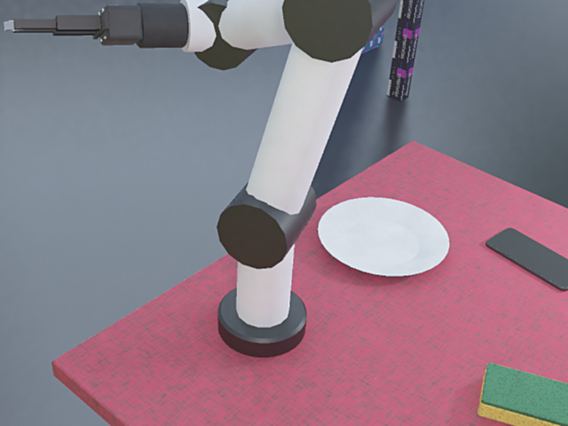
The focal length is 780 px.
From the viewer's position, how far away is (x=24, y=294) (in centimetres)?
245.0

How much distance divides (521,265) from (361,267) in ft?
0.856

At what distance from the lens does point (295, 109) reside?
83.6 cm

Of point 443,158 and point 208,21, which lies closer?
point 208,21

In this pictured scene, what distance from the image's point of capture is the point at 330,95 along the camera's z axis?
2.703 ft

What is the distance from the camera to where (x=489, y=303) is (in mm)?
1155

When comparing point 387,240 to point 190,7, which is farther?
point 387,240

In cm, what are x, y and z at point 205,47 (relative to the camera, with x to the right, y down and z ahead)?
(-10.6, -22.3, 104.7)

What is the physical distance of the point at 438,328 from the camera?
3.618 feet

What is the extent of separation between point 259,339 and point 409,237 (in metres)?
0.371

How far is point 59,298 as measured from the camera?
8.013 ft

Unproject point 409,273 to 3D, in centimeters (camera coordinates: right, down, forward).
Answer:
(18.9, 9.2, 117.1)

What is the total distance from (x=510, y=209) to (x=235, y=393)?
0.643m

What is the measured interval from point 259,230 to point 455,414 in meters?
0.341

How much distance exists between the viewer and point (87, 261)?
8.533ft

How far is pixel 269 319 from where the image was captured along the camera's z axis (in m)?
1.028

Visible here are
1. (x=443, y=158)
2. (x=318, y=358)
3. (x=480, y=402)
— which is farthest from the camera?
(x=443, y=158)

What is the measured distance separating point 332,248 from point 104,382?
412 millimetres

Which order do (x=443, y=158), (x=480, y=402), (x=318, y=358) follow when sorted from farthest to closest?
(x=443, y=158), (x=318, y=358), (x=480, y=402)

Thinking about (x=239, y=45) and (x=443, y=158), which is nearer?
(x=239, y=45)

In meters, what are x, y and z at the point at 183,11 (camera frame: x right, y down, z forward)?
(-0.132, -0.264, 1.022)

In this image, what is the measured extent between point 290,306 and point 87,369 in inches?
11.06

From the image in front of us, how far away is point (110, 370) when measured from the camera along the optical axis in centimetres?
100.2
